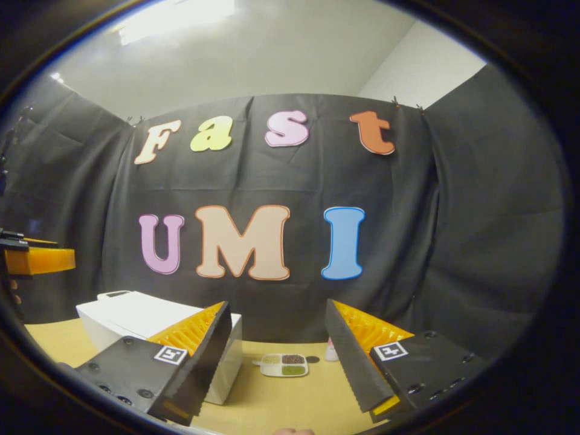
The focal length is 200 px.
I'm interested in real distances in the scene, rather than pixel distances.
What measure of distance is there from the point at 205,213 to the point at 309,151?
1.658ft

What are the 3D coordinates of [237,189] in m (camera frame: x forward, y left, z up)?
(0.729, 0.203, 0.126)

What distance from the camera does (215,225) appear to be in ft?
2.32

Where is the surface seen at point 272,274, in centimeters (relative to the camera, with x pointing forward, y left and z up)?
(66.3, 6.2, -23.3)

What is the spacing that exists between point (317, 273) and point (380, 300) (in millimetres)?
297

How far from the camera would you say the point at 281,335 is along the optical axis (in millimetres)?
625

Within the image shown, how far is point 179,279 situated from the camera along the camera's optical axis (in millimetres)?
681

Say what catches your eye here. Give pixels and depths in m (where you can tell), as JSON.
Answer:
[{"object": "yellow counter", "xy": [281, 405]}, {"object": "microwave oven", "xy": [131, 314]}, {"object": "small divided dish", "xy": [284, 365], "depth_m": 0.455}]

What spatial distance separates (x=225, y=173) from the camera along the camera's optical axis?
29.38 inches

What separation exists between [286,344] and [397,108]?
1.37m

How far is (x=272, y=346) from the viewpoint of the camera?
0.59 m

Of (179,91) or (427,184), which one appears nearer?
(427,184)

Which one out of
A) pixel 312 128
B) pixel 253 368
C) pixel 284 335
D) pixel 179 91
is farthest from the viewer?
pixel 179 91

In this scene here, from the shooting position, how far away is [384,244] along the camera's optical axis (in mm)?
657

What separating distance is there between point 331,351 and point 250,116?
3.744ft

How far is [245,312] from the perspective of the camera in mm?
643

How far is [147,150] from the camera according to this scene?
0.81 m

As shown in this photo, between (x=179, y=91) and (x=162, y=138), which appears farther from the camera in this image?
(x=179, y=91)
